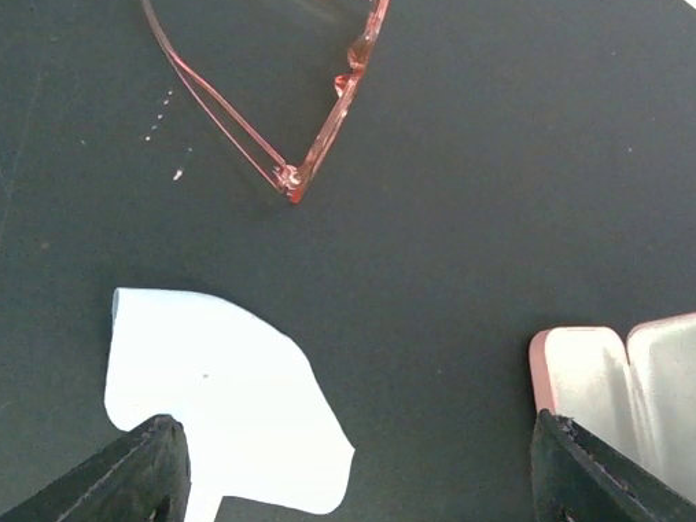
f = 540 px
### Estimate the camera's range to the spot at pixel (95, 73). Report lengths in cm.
It's about 23.8 cm away.

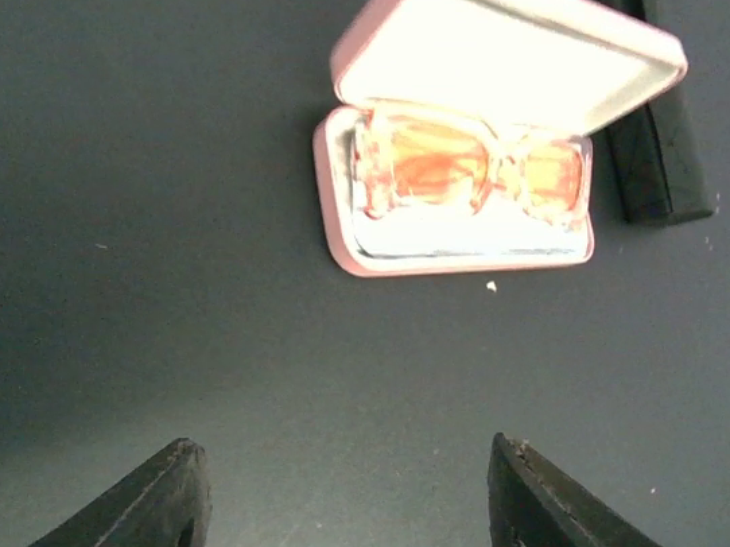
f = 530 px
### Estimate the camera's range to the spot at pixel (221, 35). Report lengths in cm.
It's about 20.9 cm away.

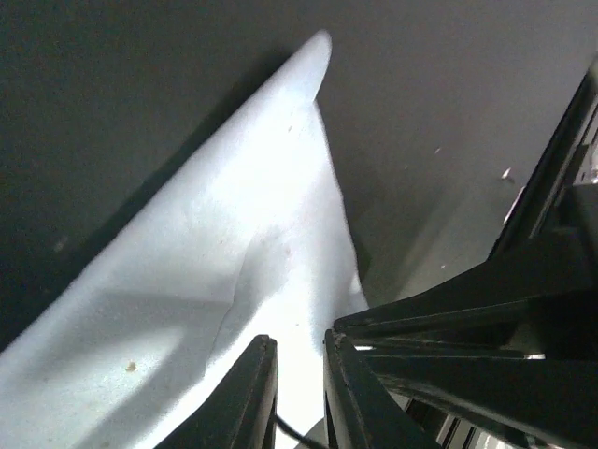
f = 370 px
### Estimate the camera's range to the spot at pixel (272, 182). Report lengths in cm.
It's about 11.3 cm away.

